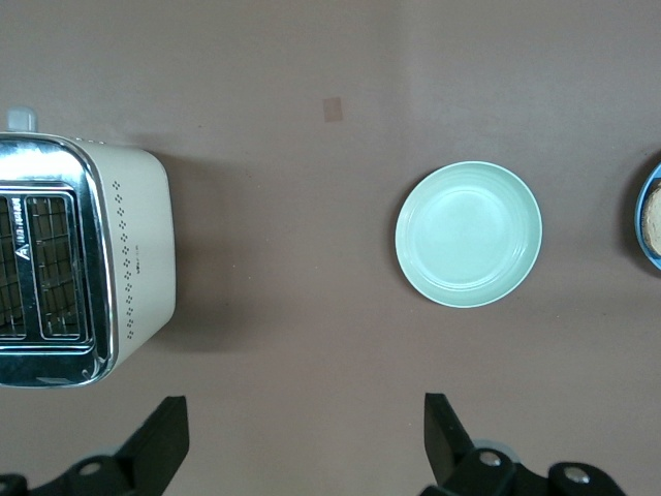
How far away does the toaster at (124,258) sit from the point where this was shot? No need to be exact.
41 centimetres
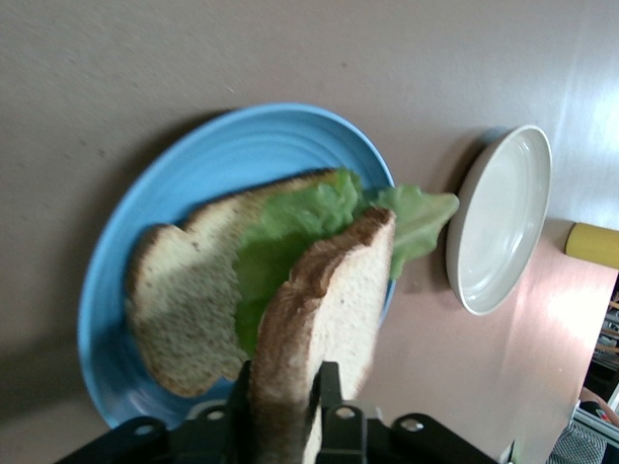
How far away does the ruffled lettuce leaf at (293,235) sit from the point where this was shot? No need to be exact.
20 centimetres
